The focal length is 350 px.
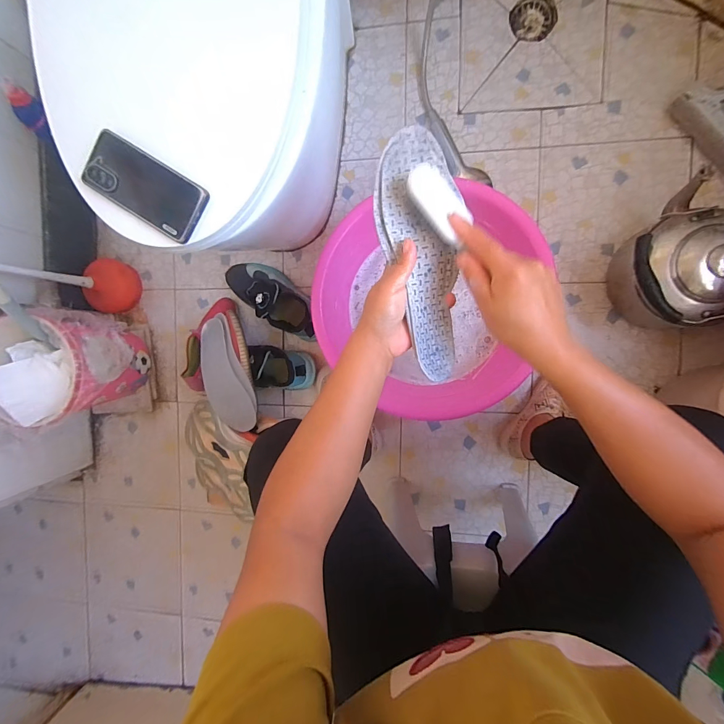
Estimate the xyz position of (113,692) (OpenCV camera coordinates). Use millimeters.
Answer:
(-699, 931, 975)

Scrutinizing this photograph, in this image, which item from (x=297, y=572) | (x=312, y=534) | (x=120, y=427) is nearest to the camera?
(x=297, y=572)

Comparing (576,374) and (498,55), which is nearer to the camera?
(576,374)

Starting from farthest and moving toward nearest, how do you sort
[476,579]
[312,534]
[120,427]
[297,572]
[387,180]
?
[120,427] → [476,579] → [387,180] → [312,534] → [297,572]

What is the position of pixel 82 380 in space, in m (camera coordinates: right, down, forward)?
(-0.559, 0.038, 0.692)

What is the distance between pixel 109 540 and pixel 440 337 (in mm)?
1172

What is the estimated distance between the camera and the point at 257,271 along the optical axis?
839 millimetres

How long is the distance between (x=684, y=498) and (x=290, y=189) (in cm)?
54.9

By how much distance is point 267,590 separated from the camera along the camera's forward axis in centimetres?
27.2

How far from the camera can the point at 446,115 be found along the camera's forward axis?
31.49 inches

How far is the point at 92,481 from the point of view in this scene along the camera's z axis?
0.996 m

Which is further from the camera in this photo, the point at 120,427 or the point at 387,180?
the point at 120,427

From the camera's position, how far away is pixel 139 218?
0.455 meters

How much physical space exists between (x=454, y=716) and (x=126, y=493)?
1100 mm

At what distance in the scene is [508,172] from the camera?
79.6 cm

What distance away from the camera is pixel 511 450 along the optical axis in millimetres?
780

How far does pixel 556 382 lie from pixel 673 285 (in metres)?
0.515

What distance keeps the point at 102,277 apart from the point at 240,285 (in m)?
0.349

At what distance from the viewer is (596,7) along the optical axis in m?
0.751

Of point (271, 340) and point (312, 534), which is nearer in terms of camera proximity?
point (312, 534)

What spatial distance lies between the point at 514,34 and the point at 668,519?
1026mm

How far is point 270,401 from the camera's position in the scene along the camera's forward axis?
88.0 centimetres

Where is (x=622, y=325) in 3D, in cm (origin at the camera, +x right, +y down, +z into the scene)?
(58.1, -8.2, 77.0)
